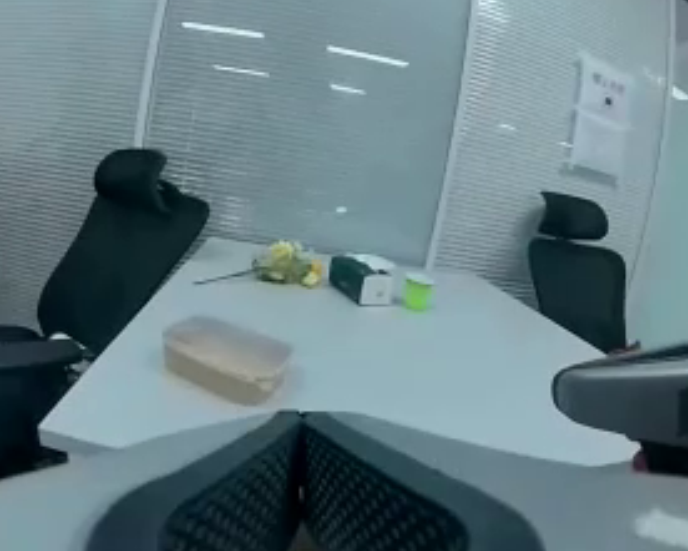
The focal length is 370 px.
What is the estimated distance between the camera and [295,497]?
10.4 centimetres

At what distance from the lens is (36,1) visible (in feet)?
2.828

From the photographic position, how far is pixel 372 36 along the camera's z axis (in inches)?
44.71

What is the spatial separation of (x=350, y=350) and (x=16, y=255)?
133.4cm

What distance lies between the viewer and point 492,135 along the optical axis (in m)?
1.307

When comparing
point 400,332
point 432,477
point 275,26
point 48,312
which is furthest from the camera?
point 275,26

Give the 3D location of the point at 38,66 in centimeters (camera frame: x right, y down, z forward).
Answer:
(-106.2, -72.7, 93.8)

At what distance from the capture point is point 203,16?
40.07 inches

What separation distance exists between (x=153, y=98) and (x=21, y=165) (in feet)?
1.863

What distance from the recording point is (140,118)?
106.6 cm

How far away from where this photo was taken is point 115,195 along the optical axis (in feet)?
3.105

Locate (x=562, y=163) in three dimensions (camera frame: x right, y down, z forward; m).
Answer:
(0.887, -0.431, 1.394)

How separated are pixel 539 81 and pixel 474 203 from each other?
55.5 cm

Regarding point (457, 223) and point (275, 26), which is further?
point (457, 223)

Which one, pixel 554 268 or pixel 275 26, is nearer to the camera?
pixel 275 26

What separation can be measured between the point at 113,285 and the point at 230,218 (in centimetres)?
46.8

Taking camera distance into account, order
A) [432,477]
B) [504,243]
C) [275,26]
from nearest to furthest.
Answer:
1. [432,477]
2. [275,26]
3. [504,243]

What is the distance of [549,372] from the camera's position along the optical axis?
0.676 m

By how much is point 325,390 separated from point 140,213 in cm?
76.8

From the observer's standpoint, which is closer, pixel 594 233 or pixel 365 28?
pixel 365 28

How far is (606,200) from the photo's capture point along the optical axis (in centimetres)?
148.2

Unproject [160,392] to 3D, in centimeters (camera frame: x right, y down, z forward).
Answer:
(-21.2, 14.3, 40.5)

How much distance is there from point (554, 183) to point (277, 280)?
119.3cm
